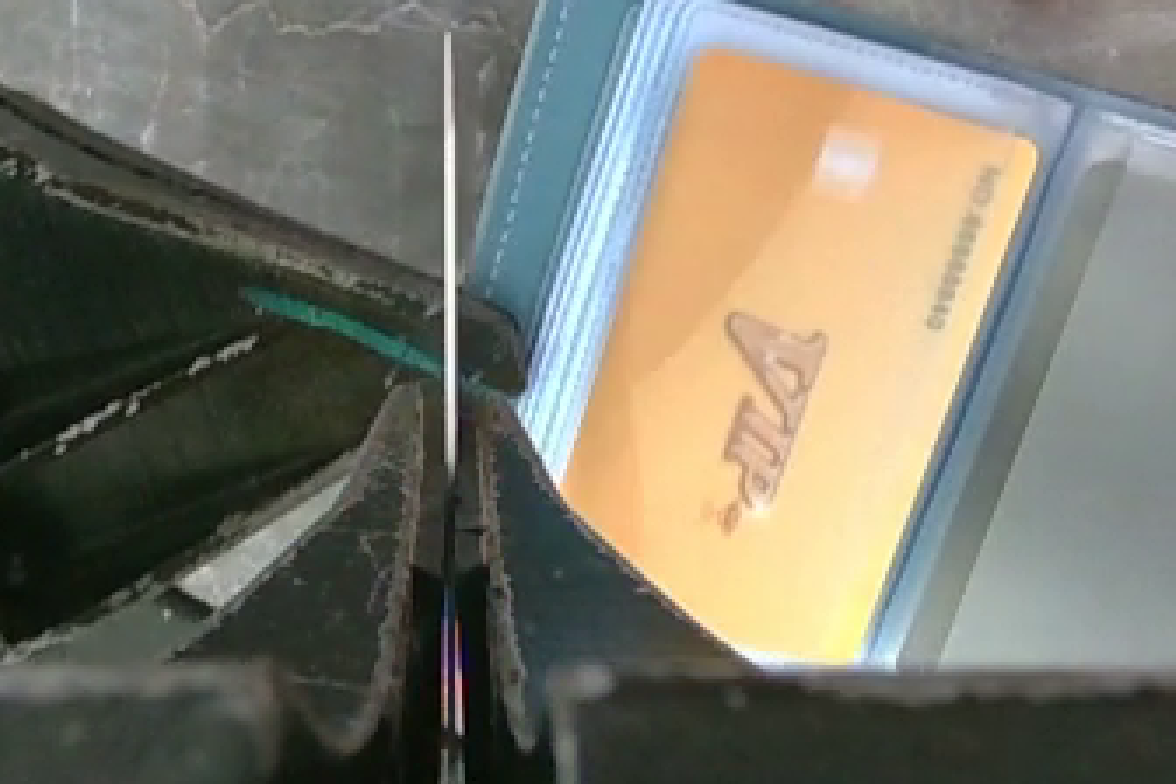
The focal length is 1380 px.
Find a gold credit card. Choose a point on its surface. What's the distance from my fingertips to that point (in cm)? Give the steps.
Where the fingertips would meet: pixel (450, 426), depth ≈ 14.9 cm
Gold credit card: pixel (813, 267), depth ≈ 19.8 cm
Forward = object depth - fingertip depth = 19.8 - 14.9 = 4.9 cm
Right of the fingertips ≈ 5.2 cm
Down from the fingertips ≈ -1.7 cm
Distance = √(forward² + right² + down²) = √(4.9² + 5.2² + (-1.7)²) = 7.3 cm
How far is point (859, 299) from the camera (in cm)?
19.9
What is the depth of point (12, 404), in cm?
16.8
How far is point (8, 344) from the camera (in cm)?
16.6
